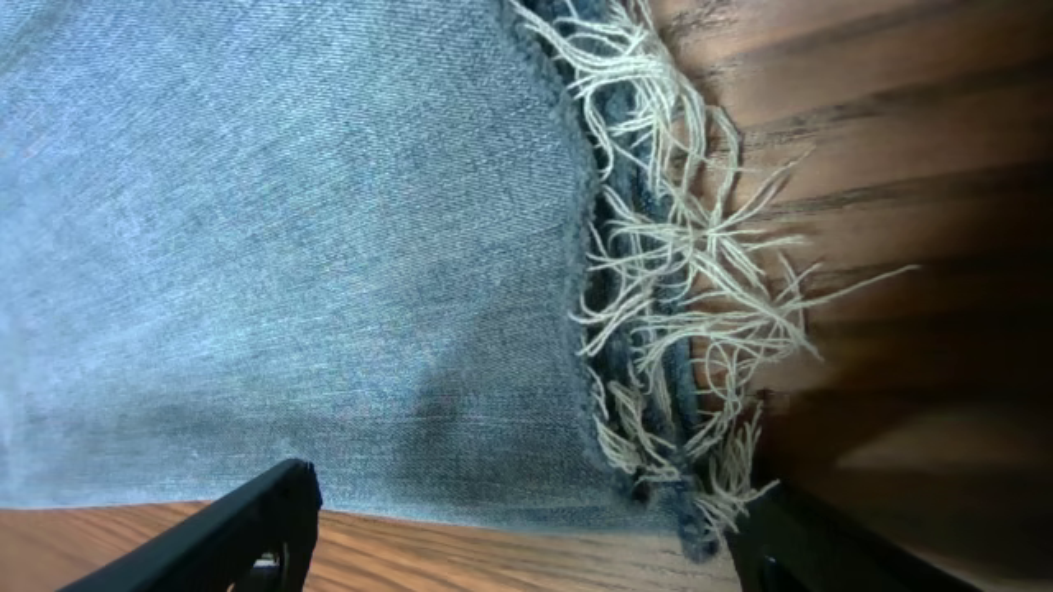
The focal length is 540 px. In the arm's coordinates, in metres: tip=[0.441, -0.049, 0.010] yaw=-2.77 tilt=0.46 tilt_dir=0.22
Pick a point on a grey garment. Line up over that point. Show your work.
Grey garment: at (298, 171)
Where the gripper would land: (539, 464)
Gap right in the image ≈ -0.063 m
Gap up in the image ≈ 0.050 m
Image right, in the arm's axes = (cos(yaw), sin(yaw)) = (cos(-2.77), sin(-2.77)) = (-0.932, -0.363)
Image up, in the arm's axes = (-sin(yaw), cos(yaw)) = (0.363, -0.932)
Move = gap right × image right + gap up × image up = -0.063 × (-0.932, -0.363) + 0.050 × (0.363, -0.932) = (0.077, -0.024) m
Goal = tip + move = (0.441, -0.049) + (0.077, -0.024) = (0.518, -0.073) m
Length of the move = √(0.077² + (-0.024)²) = 0.081 m
Lined up before moving (within 0.02 m)? 0.081 ≥ 0.02, so no
